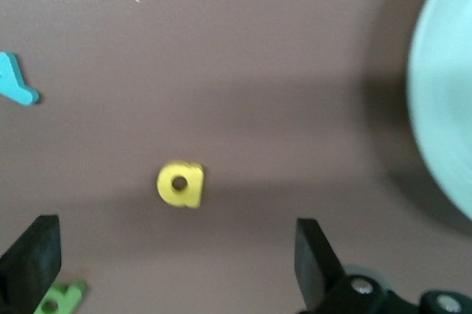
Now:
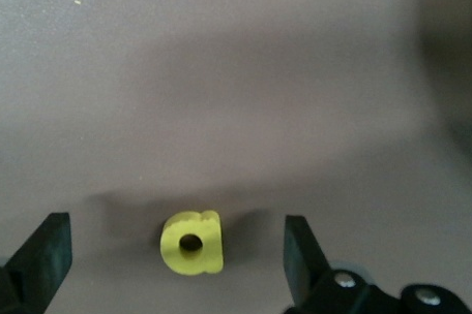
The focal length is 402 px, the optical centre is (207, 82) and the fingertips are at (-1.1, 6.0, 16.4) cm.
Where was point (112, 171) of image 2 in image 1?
[134, 122]
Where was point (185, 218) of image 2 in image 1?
[178, 164]
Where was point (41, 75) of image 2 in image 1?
[101, 46]
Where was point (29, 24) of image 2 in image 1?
[100, 8]
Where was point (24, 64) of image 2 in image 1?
[90, 35]
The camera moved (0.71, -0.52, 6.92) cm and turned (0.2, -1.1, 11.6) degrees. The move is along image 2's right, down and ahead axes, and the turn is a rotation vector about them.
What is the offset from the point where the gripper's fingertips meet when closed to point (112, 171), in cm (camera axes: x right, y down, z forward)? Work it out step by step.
In image 1: (134, 122)
Lens distortion: small
With the camera's turn undone = (134, 122) rotated by (-0.2, 1.1, -11.6) degrees = (152, 136)
Shift in x = 152 − 112 = 40 px
Pixels from centre = 152 − 207 = -55 px
Depth = (focal length × move right − pixels from centre × move ahead) ÷ shift = (402 × 0.71 − (-55) × 6.92) ÷ 40 = (285.42 − (-380.6)) ÷ 40 = 666.02 ÷ 40 = 16.7 cm
Right of the camera = (x − centre x) × depth ÷ focal length = (112 − 207) × 16.7 ÷ 402 = -3.9 cm
Down from the camera = (y − centre y) × depth ÷ focal length = (171 − 82) × 16.7 ÷ 402 = 3.7 cm
From the fingertips = (right, down, depth) − fingertips = (-3.9, 3.7, 16.7) − (-1.1, 6.0, 16.4) = (-2.8, -2.3, 0.3) cm
Between the fingers? no
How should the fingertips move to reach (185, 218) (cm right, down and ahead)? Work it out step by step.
In image 1: (178, 164)
Lens distortion: small
With the camera's turn undone = (178, 164) rotated by (-0.2, 1.1, -11.6) degrees = (203, 169)
Shift in y = 169 − 218 = -49 px
Pixels from centre = 169 − 82 = 87 px
Depth = (focal length × move down − pixels from centre × move ahead) ÷ shift = (402 × (-0.52) − 87 × 6.92) ÷ (-49) = (-209.04 − 602.04) ÷ (-49) = -811.08 ÷ (-49) = 16.6 cm
Right of the camera = (x − centre x) × depth ÷ focal length = (185 − 207) × 16.6 ÷ 402 = -0.9 cm
Down from the camera = (y − centre y) × depth ÷ focal length = (218 − 82) × 16.6 ÷ 402 = 5.6 cm
From the fingertips = (right, down, depth) − fingertips = (-0.9, 5.6, 16.6) − (-1.1, 6.0, 16.4) = (0.2, -0.4, 0.2) cm
Between the fingers? yes
